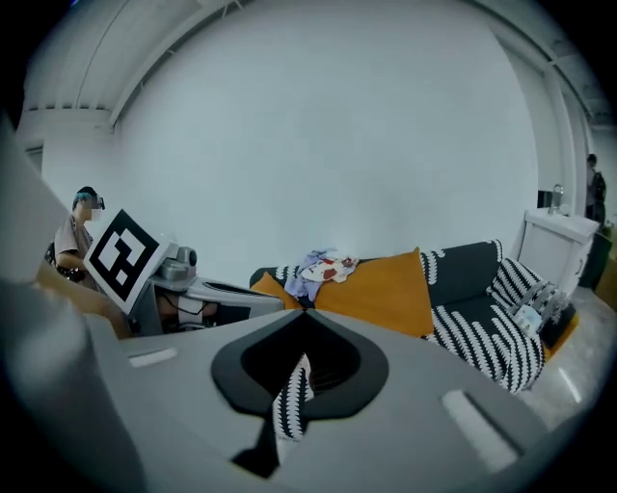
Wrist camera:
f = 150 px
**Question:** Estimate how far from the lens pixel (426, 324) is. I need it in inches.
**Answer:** 18.9

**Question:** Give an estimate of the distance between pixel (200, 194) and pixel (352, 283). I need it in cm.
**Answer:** 101.6

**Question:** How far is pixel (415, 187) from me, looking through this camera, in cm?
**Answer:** 55.8

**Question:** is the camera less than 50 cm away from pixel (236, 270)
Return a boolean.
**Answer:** false

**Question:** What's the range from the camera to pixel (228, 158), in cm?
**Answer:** 67.9

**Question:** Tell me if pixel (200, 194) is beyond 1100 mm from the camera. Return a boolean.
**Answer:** false

